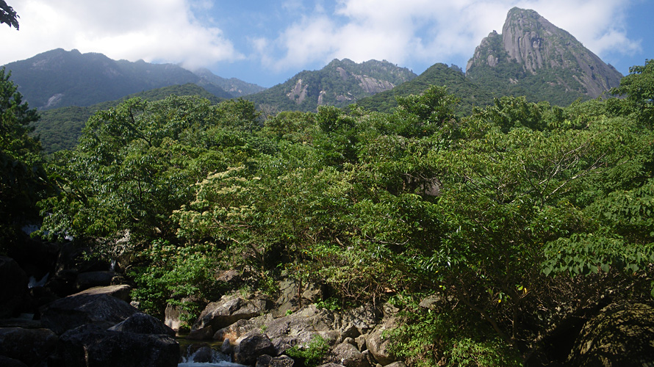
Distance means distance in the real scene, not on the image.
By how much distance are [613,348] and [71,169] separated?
64.7 ft

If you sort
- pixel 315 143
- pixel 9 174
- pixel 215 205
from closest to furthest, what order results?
pixel 9 174, pixel 215 205, pixel 315 143

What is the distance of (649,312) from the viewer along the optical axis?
7.00 m

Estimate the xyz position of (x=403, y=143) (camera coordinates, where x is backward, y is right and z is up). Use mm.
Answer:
(-14562, 3042, 1586)

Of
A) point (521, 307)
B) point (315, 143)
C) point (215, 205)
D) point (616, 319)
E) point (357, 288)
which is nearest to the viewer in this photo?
point (616, 319)

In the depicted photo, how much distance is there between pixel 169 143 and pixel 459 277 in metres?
16.8

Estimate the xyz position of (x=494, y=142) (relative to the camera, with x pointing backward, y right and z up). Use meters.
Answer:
(-9.77, 4.44, 1.08)

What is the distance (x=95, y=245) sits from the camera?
15.6 metres

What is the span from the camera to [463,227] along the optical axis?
681 centimetres

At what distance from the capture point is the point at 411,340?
8312 mm

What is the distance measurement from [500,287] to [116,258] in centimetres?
1679

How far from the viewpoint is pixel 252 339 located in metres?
9.98

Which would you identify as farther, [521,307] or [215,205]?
[215,205]

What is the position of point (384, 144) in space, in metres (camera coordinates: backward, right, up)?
(-13.70, 2.15, 1.44)

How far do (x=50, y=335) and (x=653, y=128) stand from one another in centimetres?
2489

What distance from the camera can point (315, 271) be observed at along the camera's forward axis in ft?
36.3

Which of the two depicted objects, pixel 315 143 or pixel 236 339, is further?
pixel 315 143

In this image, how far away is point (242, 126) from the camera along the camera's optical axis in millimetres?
31453

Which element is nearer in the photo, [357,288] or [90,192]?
[357,288]

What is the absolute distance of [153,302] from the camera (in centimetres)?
1383

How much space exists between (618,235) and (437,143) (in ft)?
28.8

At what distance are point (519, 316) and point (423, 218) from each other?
4493 mm

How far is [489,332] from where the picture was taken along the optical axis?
318 inches
